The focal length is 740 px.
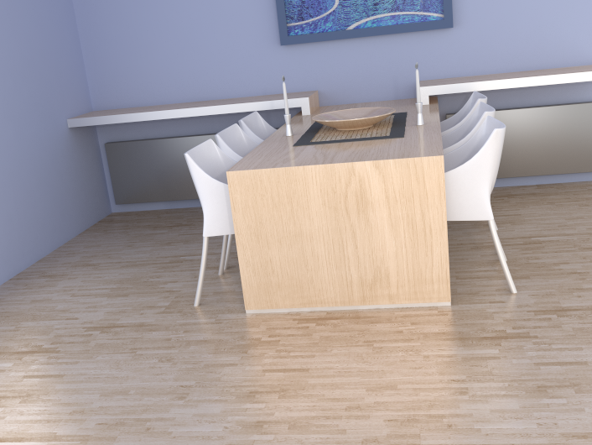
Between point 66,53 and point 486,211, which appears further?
point 66,53

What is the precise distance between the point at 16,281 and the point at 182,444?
2.50m

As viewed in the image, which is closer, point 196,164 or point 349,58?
point 196,164

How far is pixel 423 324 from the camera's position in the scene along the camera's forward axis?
131 inches

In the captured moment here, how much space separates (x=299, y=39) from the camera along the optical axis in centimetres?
551

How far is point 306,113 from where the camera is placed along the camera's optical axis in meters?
5.26

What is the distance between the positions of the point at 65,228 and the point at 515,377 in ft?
12.1

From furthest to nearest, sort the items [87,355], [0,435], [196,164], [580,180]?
[580,180] → [196,164] → [87,355] → [0,435]

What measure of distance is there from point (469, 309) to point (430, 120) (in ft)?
4.51

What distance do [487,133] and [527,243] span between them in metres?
0.82

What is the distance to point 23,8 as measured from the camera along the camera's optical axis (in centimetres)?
509

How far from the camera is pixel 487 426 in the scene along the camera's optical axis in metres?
2.45

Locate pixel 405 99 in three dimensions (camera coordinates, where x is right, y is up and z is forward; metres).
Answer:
(0.81, 0.91, 5.53)

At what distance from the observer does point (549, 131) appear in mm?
5381

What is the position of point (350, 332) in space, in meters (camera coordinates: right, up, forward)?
(0.24, -0.49, 3.32)

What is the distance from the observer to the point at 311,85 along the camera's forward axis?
5659mm

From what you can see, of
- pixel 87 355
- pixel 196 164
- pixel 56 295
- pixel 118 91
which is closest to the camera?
pixel 87 355

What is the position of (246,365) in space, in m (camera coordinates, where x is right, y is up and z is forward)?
(-0.21, -0.60, 3.11)

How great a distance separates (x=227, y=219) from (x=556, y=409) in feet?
6.07

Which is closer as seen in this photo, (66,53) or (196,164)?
(196,164)

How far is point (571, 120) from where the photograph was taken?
17.5ft

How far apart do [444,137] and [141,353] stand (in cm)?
223

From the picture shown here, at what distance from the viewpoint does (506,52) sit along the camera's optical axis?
5.36 meters
